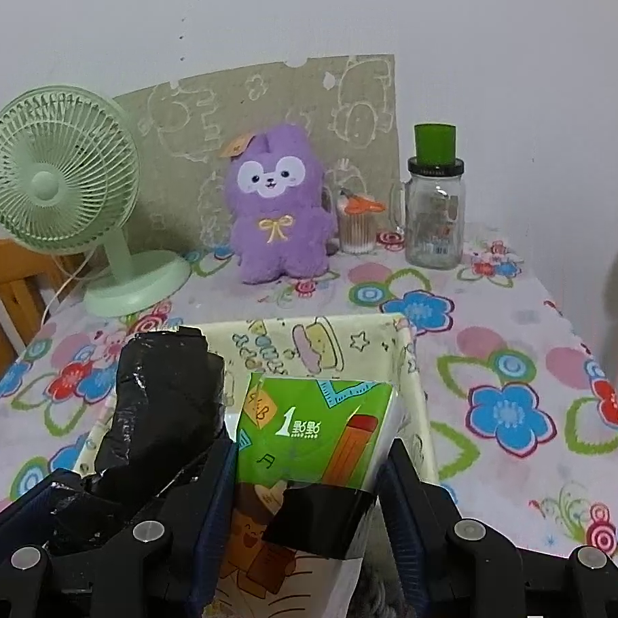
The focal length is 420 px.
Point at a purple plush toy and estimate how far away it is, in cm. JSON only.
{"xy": [282, 228], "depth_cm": 51.2}
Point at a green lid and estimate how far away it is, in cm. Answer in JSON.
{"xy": [433, 136], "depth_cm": 43.2}
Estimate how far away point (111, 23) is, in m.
0.434
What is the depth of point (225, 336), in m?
0.300
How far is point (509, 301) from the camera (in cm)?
45.3
